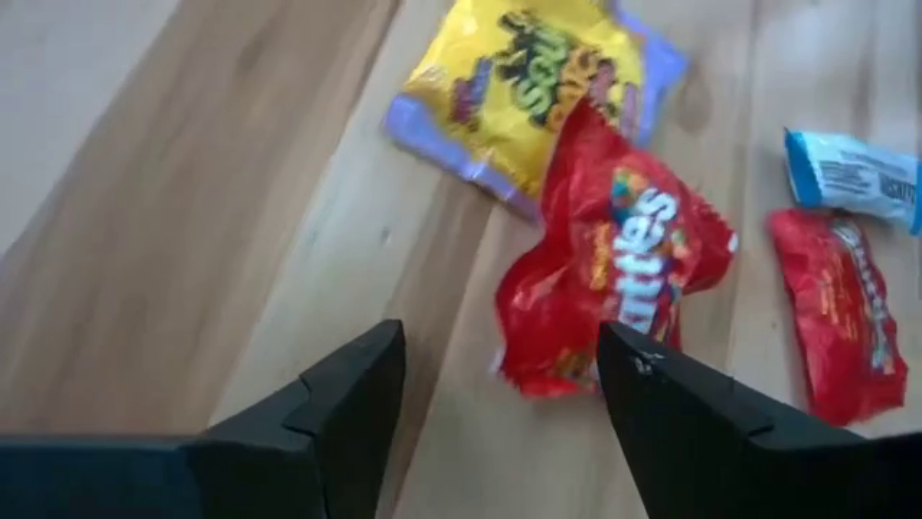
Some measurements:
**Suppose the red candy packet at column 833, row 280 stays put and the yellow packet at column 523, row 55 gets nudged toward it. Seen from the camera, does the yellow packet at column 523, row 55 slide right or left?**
right

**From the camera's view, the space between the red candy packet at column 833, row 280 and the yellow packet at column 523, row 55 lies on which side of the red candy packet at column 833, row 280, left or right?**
left

